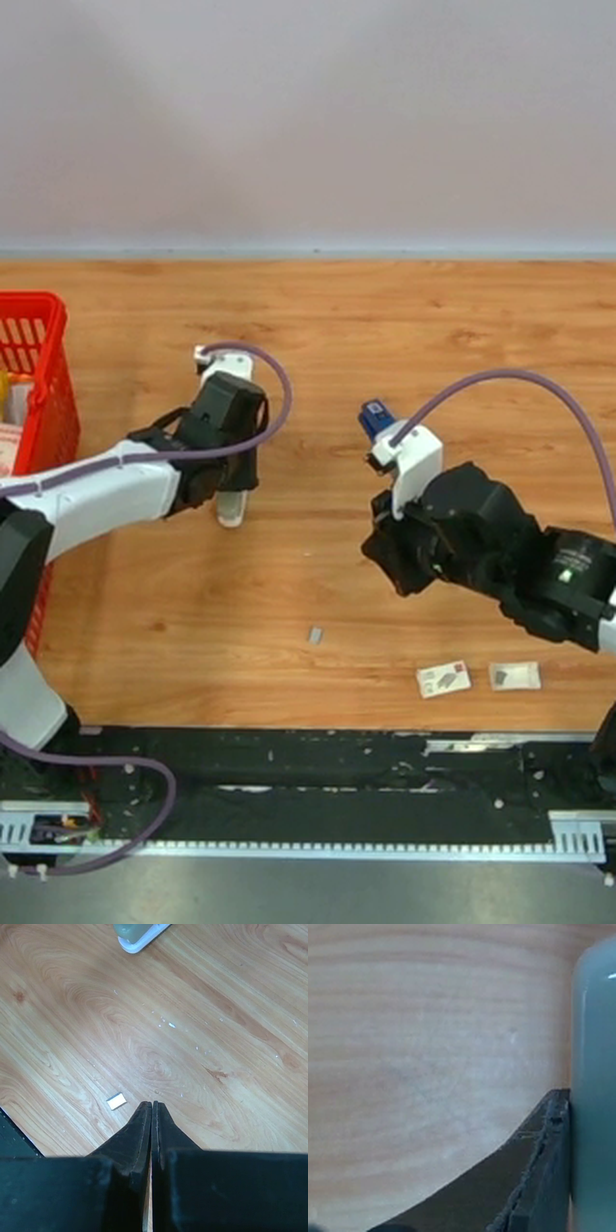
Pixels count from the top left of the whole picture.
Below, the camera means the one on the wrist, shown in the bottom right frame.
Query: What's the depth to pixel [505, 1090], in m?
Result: I'd say 0.187 meters.
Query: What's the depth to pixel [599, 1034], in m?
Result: I'd say 0.134 meters.
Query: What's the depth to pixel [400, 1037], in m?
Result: I'd say 0.191 meters.
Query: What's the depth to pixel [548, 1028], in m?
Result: I'd say 0.182 meters.
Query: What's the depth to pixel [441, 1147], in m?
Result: I'd say 0.194 meters.
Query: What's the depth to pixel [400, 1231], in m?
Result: I'd say 0.082 meters.
